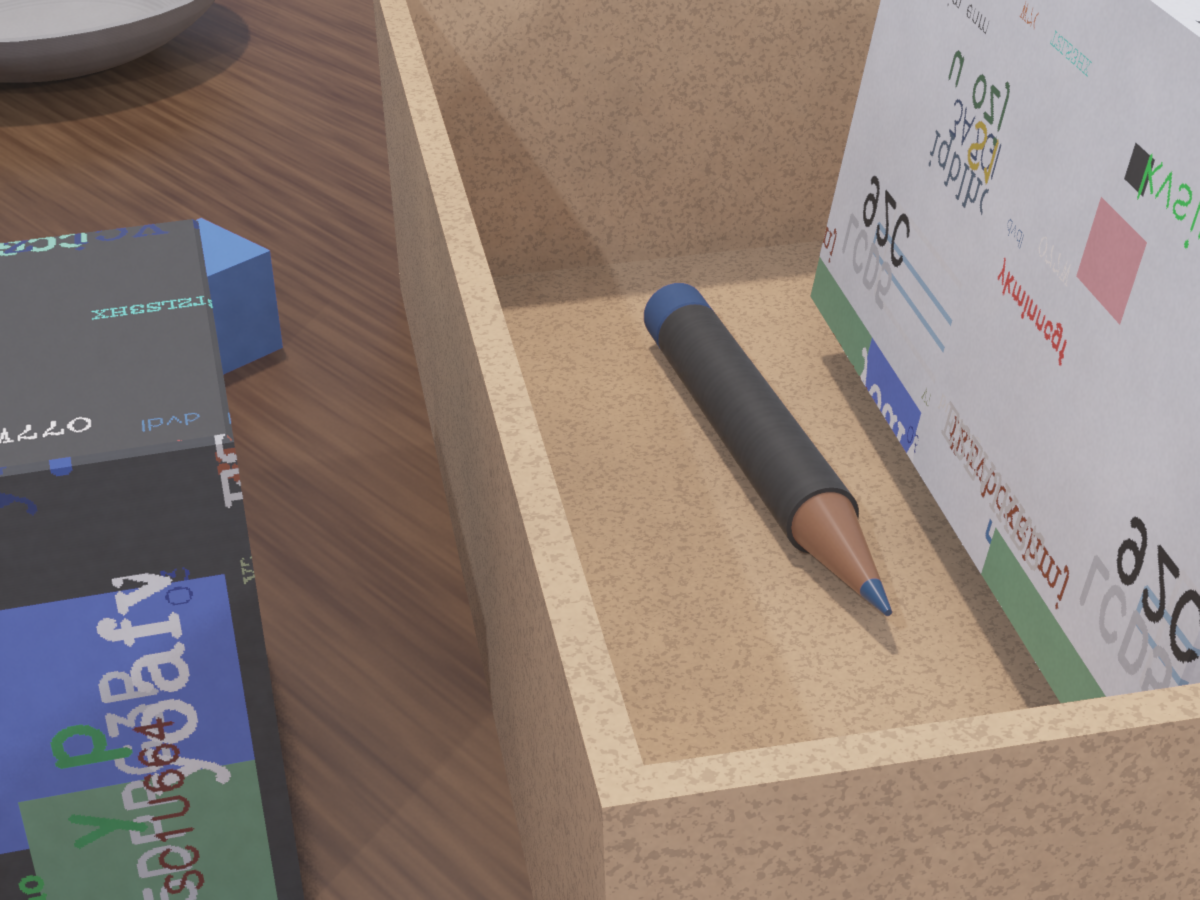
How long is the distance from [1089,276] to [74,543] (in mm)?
146

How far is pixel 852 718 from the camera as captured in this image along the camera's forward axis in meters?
0.299

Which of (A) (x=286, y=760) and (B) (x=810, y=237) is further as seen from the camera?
(B) (x=810, y=237)

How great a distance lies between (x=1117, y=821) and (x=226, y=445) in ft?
0.363

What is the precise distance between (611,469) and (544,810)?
132mm

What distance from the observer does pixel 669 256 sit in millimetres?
439

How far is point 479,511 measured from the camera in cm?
28.3

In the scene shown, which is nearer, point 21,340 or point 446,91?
point 21,340

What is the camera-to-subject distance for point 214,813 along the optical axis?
260 millimetres

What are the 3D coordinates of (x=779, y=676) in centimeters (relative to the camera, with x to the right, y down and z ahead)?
(2.9, 3.6, 30.9)

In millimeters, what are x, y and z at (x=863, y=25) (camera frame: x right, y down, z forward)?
(57, -92, 418)

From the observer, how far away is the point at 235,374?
1.328ft

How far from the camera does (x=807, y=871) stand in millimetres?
187

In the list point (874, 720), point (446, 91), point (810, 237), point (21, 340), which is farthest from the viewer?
point (810, 237)

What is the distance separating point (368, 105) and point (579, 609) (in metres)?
0.352

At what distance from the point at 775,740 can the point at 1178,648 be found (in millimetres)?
68

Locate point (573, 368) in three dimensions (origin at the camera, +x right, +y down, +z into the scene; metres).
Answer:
(-0.005, -0.017, 0.396)

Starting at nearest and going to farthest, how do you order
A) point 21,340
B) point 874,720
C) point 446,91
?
point 21,340 < point 874,720 < point 446,91

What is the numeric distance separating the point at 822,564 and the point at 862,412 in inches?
2.07

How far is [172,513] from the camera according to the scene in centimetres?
23.5

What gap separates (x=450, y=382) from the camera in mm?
311

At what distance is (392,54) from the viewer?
0.357 meters
